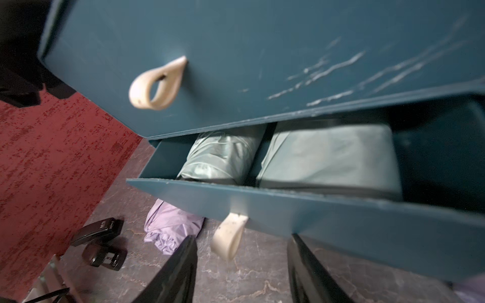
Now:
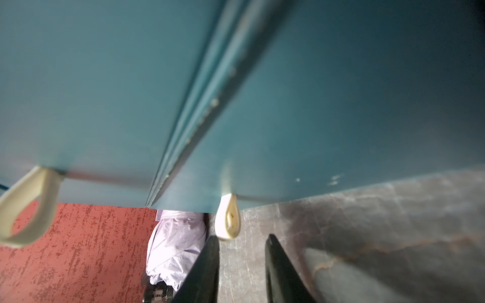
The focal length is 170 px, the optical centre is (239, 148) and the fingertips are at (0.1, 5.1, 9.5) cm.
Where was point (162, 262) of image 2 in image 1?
[172, 225]
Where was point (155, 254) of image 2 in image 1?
[166, 216]
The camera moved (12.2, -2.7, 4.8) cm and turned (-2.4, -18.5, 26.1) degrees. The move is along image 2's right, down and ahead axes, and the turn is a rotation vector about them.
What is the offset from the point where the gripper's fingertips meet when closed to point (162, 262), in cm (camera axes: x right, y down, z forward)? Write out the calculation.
Match in image 1: (172, 225)
Lens distortion: small
With the camera's turn undone = (172, 225) rotated by (2.4, 18.5, -26.1) degrees = (265, 222)
Parallax in x = 265 - 162 = 103 px
Pixels from centre = 265 - 239 = 26 px
Depth = (focal length · move right - pixels from centre · move ahead) / parallax = (170 · 12.2 - 26 · 4.8) / 103 = (2074 - 124.8) / 103 = 1949.2 / 103 = 18.9 cm
Right of the camera ≈ -8.5 cm
Down from the camera ≈ 11.9 cm
From the fingertips = (right, down, depth) - fingertips = (-8.5, 11.9, 18.9) - (0.1, 5.1, 9.5) = (-8.6, 6.8, 9.4) cm
Between the fingers? no
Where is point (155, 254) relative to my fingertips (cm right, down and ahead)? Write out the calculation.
Match in image 1: (166, 216)
Lens distortion: small
With the camera's turn undone = (166, 216) rotated by (2.4, 18.5, -26.1) degrees = (256, 216)
Parallax in x = 256 - 155 = 101 px
Pixels from centre = 256 - 239 = 17 px
Depth = (focal length · move right - pixels from centre · move ahead) / parallax = (170 · 12.2 - 17 · 4.8) / 101 = (2074 - 81.6) / 101 = 1992.4 / 101 = 19.7 cm
Right of the camera ≈ -9.8 cm
Down from the camera ≈ 11.5 cm
From the fingertips = (right, down, depth) - fingertips = (-9.8, 11.5, 19.7) - (0.1, 5.1, 9.5) = (-9.9, 6.4, 10.2) cm
Between the fingers? no
